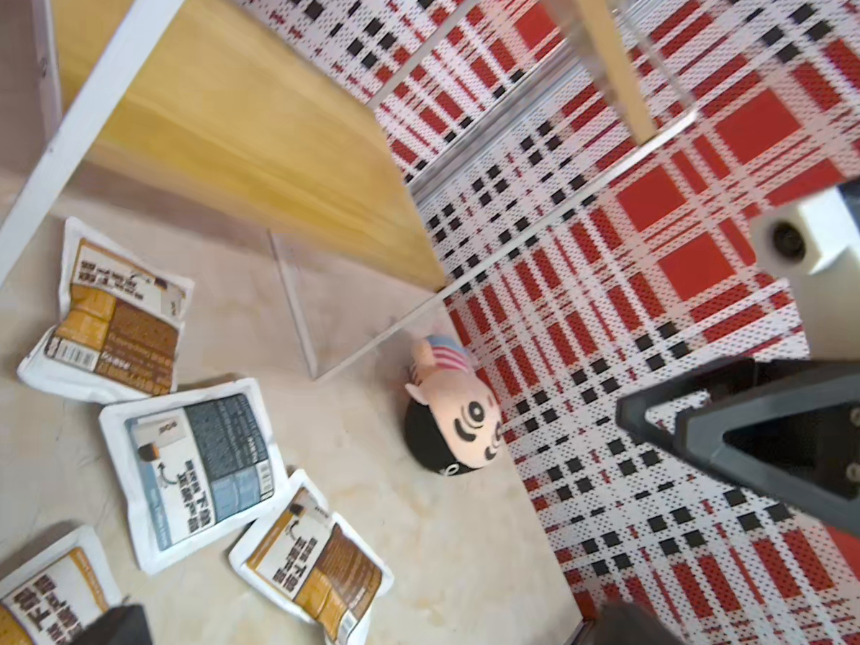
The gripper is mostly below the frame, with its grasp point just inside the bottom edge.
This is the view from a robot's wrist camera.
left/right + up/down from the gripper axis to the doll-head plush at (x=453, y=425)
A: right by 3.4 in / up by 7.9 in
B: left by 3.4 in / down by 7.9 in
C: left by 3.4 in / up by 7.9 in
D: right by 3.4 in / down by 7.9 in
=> D: right by 3.4 in / down by 7.9 in
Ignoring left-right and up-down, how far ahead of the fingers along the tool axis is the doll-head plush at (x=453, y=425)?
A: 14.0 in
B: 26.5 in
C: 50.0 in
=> A: 14.0 in
